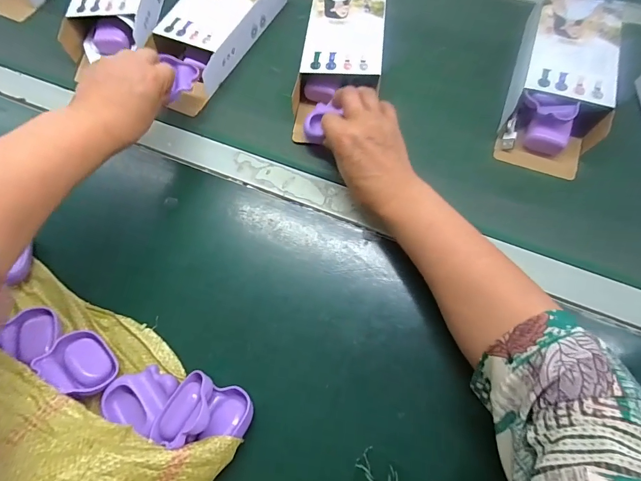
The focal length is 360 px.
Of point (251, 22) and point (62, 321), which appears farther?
point (251, 22)

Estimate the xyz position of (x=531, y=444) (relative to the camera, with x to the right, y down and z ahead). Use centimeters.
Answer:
(14.6, 14.0, 24.8)

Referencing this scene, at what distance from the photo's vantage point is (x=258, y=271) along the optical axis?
391 mm

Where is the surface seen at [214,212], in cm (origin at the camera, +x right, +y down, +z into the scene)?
(-12.1, -3.3, 41.4)

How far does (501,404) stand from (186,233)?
13.63 inches

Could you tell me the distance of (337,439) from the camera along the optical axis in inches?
13.32

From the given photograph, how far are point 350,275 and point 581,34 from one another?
39.1 centimetres

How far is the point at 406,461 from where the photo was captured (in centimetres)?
31.7

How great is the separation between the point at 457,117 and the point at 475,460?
1.241ft

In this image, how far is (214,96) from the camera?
1.566 ft

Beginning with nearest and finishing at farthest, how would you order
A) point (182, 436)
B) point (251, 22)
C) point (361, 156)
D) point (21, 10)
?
point (182, 436) → point (361, 156) → point (251, 22) → point (21, 10)

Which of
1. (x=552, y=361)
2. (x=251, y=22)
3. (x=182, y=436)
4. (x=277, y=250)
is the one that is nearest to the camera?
(x=552, y=361)

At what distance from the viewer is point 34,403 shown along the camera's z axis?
0.981 ft

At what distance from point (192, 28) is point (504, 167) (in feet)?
1.40

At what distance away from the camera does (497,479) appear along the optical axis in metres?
0.28

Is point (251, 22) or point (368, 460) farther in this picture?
point (251, 22)

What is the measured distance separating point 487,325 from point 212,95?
0.42 m

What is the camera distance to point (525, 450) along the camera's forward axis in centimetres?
25.3

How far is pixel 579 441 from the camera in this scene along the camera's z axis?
22.5 centimetres

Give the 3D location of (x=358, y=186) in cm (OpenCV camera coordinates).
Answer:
(3.8, -5.5, 35.7)

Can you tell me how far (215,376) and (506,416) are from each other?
0.26 meters

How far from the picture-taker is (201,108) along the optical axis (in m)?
0.47

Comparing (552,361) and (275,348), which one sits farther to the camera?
(275,348)
